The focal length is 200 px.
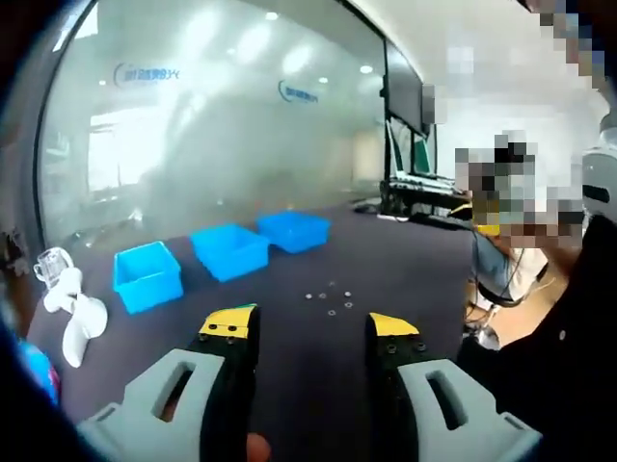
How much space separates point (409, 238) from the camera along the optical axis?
21.84 inches

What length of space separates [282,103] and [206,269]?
0.688 m

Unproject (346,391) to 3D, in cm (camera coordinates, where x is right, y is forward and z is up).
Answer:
(3.0, 14.5, -15.8)

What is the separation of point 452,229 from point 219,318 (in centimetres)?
75.6

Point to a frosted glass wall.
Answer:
(212,125)

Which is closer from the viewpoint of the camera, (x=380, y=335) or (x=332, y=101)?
(x=380, y=335)

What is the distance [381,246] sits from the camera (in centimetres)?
50.0

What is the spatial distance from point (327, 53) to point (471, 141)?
2.868 m

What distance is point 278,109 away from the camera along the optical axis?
714 mm

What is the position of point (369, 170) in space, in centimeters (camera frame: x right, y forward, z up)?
(36.5, 129.0, 35.8)

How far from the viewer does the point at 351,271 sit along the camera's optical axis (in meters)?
0.385

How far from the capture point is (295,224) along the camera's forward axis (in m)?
0.608

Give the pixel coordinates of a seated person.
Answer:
(502, 249)

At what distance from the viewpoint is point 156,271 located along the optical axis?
335mm

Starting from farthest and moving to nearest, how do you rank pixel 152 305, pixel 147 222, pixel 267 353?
pixel 147 222 > pixel 152 305 > pixel 267 353

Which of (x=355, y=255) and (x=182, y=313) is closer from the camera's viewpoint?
(x=182, y=313)

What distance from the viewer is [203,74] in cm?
46.8

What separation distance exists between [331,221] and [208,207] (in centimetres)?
43.7

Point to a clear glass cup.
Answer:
(52,267)

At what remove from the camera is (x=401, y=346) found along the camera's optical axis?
0.227 feet

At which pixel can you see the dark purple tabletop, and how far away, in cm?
[404, 269], 38.2 cm
